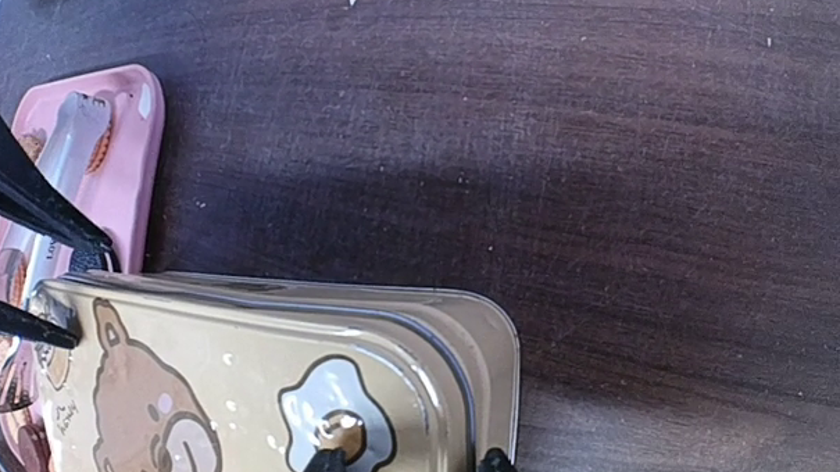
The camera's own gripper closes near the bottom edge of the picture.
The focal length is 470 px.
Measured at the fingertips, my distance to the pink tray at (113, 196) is 224 millimeters.
